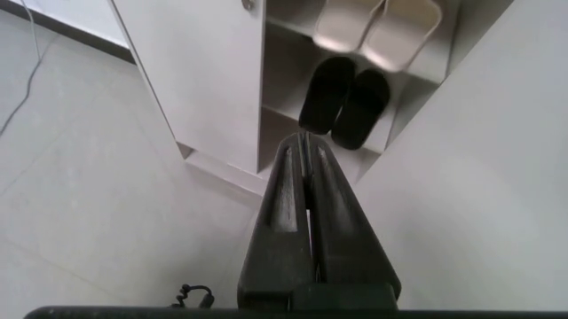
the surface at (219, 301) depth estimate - 29.5 in
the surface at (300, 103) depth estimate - 24.1 in
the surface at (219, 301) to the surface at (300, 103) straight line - 21.6 in
